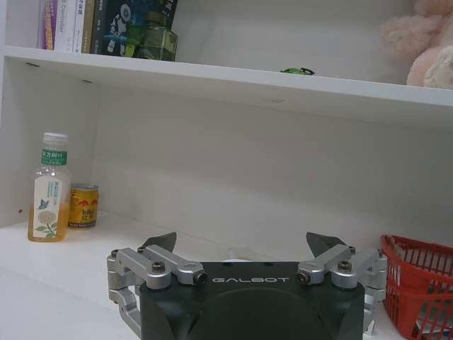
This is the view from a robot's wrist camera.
Q: Please tell me the depth of the can as seen from the camera. (in centimetres) Use a full sentence.
A: The z-distance from the camera to the can is 59.0 cm.
Q: How long is the bottle from one end to the other? (in centimetres) Use a full sentence.
A: Measured end to end, the bottle is approximately 20.4 cm.
